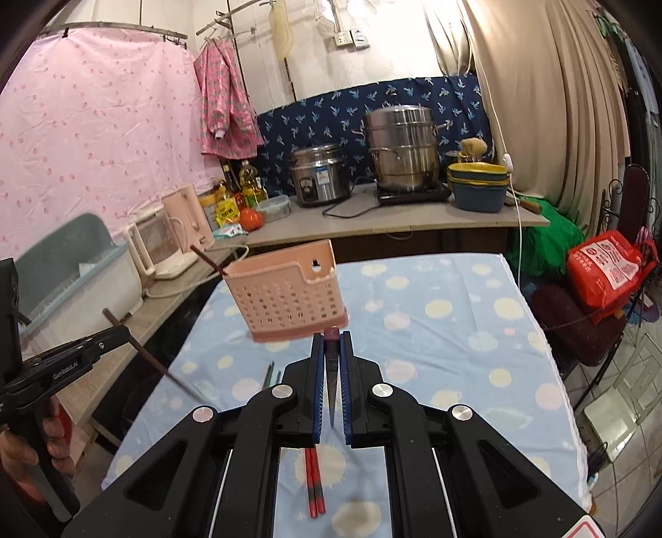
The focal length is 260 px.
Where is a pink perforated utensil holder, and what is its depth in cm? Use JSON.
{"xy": [286, 294], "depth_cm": 41.1}
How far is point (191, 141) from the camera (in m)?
1.028
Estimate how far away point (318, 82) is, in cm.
108.2
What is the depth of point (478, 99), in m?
0.828
